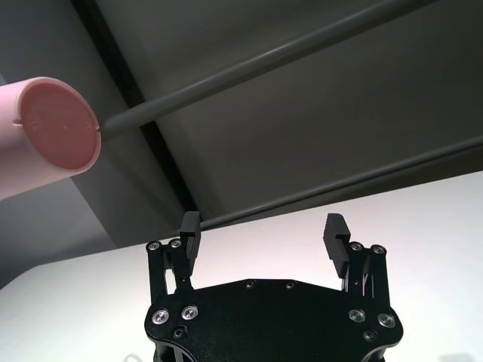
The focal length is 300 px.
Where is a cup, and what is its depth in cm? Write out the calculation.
Pixel: (45, 143)
Endpoints: (50, 78), (50, 182)
Size in the image = 182 - 78 = 104 px
True size ~ 5.6 cm
Depth = focal length * true size / size in the image = 300 * 5.6 / 104 = 16.2 cm
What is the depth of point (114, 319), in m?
0.418
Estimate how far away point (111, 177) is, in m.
0.783
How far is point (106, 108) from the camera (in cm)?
85.8
